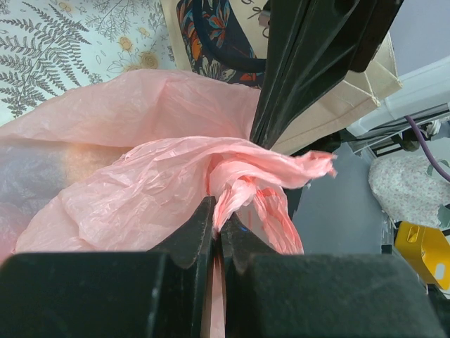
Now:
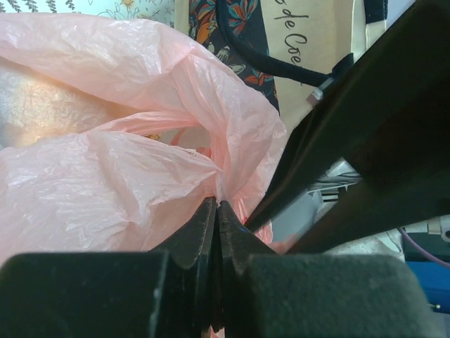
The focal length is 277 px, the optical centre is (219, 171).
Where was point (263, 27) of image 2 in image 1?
[241, 29]
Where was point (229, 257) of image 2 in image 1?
on the gripper
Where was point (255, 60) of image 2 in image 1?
[237, 65]
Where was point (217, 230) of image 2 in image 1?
on the gripper
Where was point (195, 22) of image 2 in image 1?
[187, 40]
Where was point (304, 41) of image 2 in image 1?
hidden
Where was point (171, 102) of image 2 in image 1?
[169, 131]
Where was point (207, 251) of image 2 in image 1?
on the gripper
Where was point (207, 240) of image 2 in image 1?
on the gripper
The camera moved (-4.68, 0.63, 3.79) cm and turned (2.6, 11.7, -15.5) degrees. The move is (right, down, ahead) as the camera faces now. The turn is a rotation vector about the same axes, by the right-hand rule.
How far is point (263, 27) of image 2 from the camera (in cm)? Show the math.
Same point in image 1: (241, 29)
Lens distortion: small
With the camera's turn undone = (241, 29) rotated by (-2.6, -11.7, 15.5) degrees = (220, 49)
Parallax in x = 220 - 263 = -43 px
Pixels from centre = 220 - 219 = 1 px
Depth = (focal length * move right - pixels from centre * move ahead) / parallax = (277 * (-4.68) - 1 * 3.79) / (-43) = (-1296.36 - 3.79) / (-43) = -1300.15 / (-43) = 30.2 cm
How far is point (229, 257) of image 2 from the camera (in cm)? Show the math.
Same point in image 1: it moves with the camera, so can't triangulate
Depth ≈ 7.3 cm
